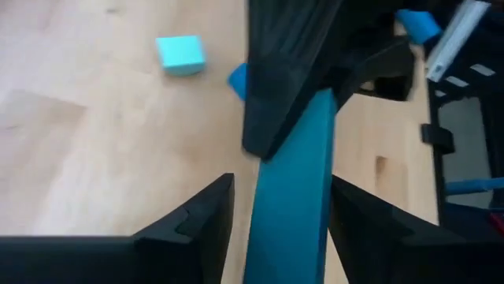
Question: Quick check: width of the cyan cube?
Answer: 38 millimetres.

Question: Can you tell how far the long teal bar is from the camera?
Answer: 82 millimetres.

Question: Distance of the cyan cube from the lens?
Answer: 217 millimetres.

